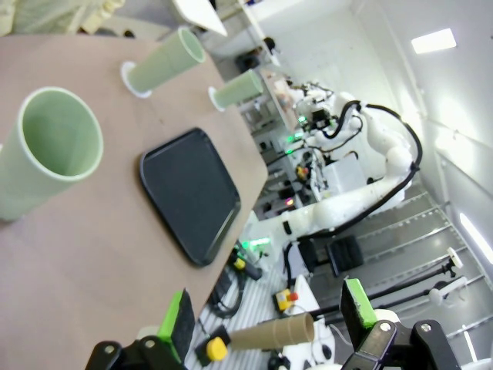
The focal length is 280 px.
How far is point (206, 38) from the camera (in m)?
3.705
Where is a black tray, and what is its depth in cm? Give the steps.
Pixel: (190, 189)
Edge pixels: (166, 143), (220, 244)
Apparent size = sqrt((220 - 166)^2 + (244 - 143)^2) = 115 px
True size ≈ 26.0 cm
Distance from the camera = focal length * true size / apparent size = 280 * 26.0 / 115 = 63.3 cm
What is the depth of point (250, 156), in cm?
109.4
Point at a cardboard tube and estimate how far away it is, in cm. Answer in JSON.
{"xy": [273, 334], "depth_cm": 71.9}
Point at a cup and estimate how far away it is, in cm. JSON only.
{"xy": [51, 149], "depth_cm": 24.3}
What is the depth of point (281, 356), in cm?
89.8
